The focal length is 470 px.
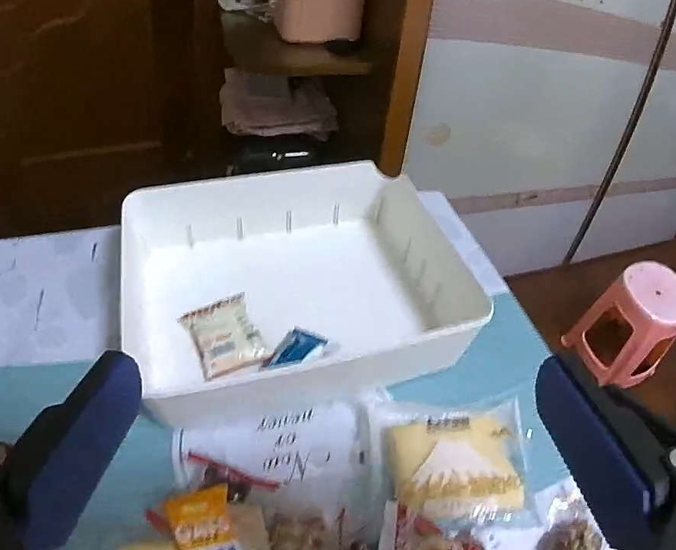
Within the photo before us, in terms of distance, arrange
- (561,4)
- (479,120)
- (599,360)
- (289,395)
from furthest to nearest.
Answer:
1. (599,360)
2. (479,120)
3. (561,4)
4. (289,395)

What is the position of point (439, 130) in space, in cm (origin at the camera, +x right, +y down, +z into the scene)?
(22.3, -31.1, 98.1)

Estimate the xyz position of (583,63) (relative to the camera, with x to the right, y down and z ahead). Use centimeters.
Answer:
(59.5, -49.0, 93.9)

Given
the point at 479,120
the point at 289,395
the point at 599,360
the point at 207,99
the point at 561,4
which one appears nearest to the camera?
the point at 289,395

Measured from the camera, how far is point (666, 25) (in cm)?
90.3

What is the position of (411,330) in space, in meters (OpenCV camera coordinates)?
(0.077, 0.059, 0.488)

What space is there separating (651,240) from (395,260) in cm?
168.4

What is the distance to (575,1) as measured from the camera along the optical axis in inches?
31.82

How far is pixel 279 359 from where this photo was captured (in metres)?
0.43

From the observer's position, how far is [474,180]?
112.3cm

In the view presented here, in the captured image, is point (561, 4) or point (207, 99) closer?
point (561, 4)

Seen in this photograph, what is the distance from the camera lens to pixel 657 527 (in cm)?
5.5

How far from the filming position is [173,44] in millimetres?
1244

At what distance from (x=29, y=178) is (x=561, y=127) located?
1720 millimetres

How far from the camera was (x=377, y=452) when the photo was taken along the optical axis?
388 millimetres

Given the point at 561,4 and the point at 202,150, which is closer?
the point at 561,4

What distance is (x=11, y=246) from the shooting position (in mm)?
499

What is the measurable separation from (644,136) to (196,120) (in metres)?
1.46

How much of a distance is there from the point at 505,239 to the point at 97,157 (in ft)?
4.47

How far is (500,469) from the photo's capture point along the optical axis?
14.08 inches

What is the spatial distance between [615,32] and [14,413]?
1324mm

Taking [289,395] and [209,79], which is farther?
[209,79]

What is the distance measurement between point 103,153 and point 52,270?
1.14m
